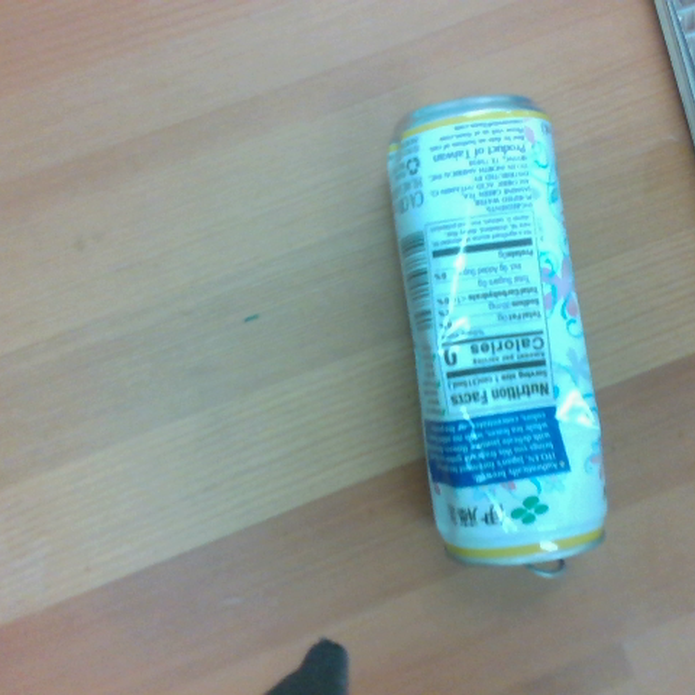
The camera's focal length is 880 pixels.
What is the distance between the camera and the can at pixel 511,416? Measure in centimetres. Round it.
26 centimetres
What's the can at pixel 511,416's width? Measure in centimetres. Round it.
5 centimetres
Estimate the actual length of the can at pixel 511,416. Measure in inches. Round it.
5 inches
